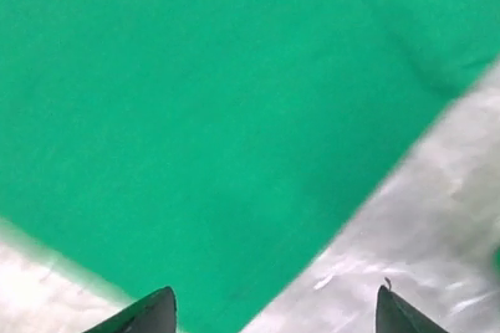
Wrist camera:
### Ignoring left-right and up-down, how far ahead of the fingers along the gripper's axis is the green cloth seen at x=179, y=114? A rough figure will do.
Approx. 12 centimetres.

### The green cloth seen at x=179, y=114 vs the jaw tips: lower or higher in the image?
Higher.

